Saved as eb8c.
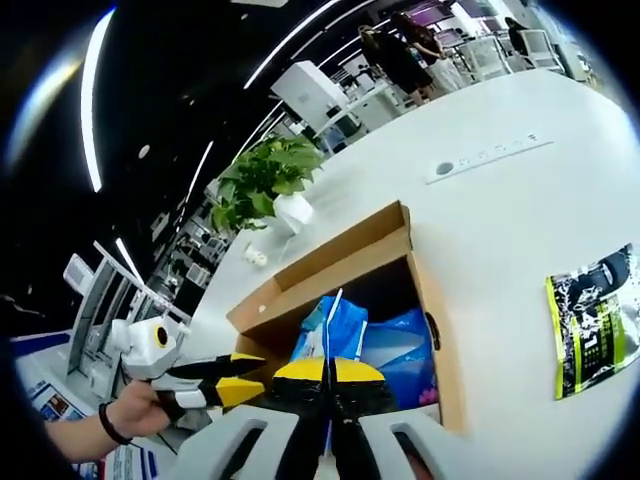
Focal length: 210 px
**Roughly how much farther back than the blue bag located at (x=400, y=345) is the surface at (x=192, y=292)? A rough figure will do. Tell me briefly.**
Around 2.0 metres deeper.

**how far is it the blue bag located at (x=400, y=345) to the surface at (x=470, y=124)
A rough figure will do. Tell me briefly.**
Close to 0.5 metres.

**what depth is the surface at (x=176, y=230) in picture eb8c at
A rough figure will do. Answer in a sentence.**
It's roughly 5.0 metres from the lens.

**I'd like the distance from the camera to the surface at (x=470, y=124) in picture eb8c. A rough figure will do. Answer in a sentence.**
The camera is 0.4 metres from the surface at (x=470, y=124) in picture eb8c.

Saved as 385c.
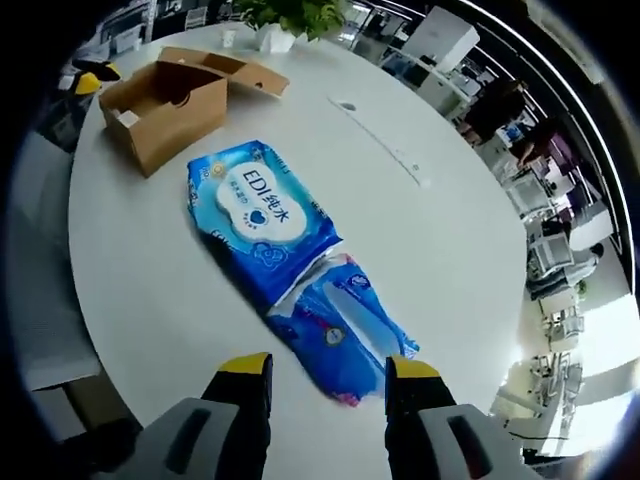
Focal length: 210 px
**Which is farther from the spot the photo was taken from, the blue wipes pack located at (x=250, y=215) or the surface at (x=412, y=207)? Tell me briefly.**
Probably the surface at (x=412, y=207).

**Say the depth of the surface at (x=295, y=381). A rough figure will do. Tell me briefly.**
Roughly 0.2 metres from the viewpoint.

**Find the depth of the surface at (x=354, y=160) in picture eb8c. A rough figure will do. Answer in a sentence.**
That's 0.7 metres.

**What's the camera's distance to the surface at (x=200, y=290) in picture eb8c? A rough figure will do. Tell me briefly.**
2.3 metres.

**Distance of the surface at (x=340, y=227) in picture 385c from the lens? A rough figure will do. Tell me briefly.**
Somewhere near 0.3 metres.

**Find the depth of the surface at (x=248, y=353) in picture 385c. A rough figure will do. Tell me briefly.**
0.2 metres, roughly.

